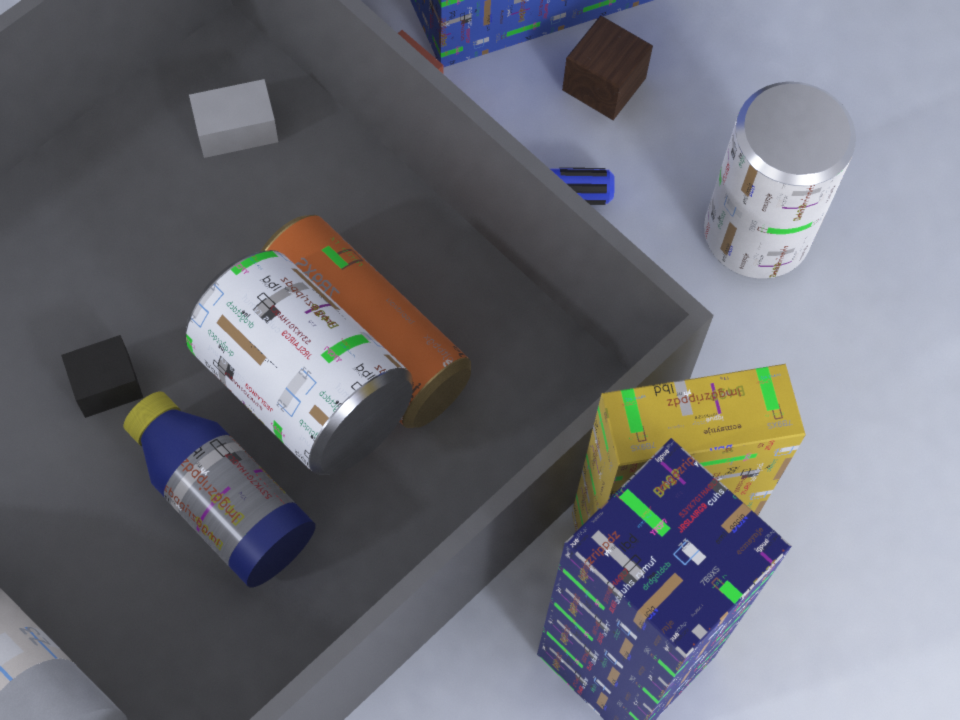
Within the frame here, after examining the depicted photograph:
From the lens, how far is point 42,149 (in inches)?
39.27

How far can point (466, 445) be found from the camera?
92.7cm

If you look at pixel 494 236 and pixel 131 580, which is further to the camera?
pixel 494 236

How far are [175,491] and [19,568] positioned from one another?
0.10 metres

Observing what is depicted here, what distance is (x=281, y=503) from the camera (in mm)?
865

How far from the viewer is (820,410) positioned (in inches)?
37.16

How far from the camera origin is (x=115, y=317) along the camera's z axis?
3.127 ft

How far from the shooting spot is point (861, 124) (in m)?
1.02

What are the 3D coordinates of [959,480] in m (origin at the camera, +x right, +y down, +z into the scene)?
(0.277, 0.070, 0.929)

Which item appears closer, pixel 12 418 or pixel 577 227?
pixel 577 227

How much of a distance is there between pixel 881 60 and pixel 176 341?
485 mm

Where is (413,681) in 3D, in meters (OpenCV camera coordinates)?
(-0.036, 0.175, 0.875)

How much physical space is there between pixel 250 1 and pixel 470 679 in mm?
446

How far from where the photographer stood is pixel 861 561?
908mm

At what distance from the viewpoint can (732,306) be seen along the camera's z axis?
970 mm

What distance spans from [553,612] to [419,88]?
0.31m

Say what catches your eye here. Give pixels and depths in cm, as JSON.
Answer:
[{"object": "bottle", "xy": [219, 489], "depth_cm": 86.1}, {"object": "can", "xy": [778, 178], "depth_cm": 86.8}]

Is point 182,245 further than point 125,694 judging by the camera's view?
Yes
